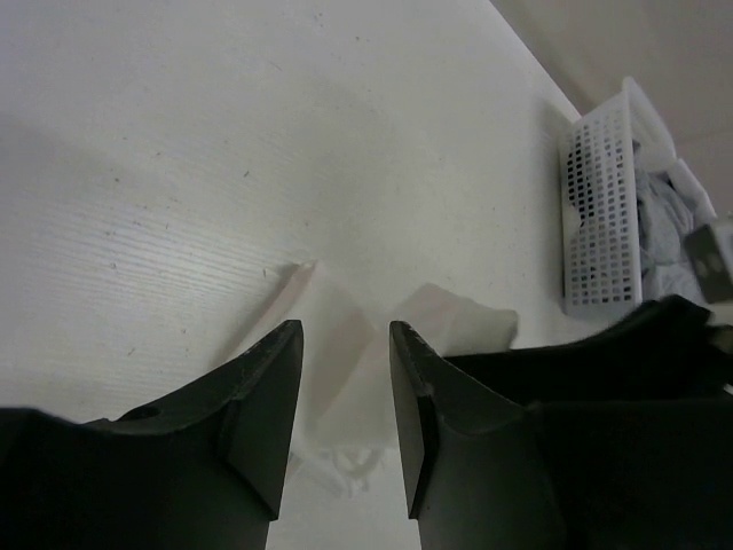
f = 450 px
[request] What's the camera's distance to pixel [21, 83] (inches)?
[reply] about 8.2 inches
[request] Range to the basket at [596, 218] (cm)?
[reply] about 57.1 centimetres
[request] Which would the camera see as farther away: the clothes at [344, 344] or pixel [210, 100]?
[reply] the clothes at [344, 344]
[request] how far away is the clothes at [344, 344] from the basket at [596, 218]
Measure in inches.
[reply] about 16.4 inches
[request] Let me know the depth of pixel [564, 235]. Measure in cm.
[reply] about 61.3 centimetres
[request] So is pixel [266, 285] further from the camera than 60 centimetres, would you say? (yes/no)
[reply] no
